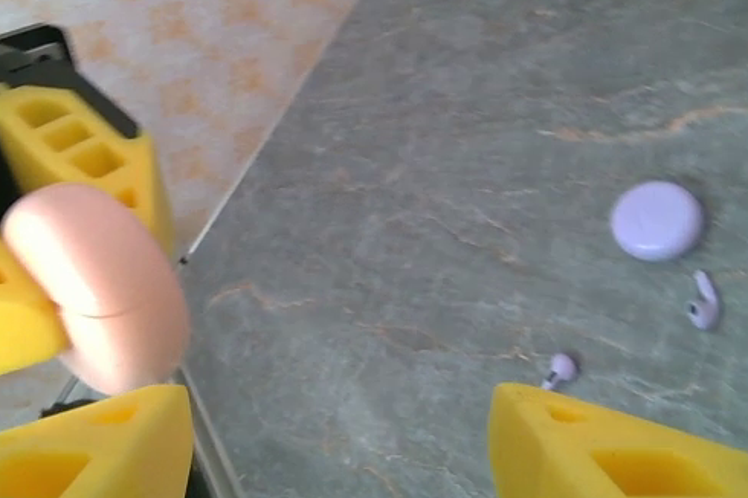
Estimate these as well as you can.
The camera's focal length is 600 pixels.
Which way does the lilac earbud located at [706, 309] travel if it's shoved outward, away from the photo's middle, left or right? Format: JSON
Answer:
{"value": "right"}
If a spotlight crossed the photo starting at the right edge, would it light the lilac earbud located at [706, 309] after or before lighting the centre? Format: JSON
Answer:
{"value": "before"}
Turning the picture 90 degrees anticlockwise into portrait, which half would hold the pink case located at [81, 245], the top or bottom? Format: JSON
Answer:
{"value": "bottom"}
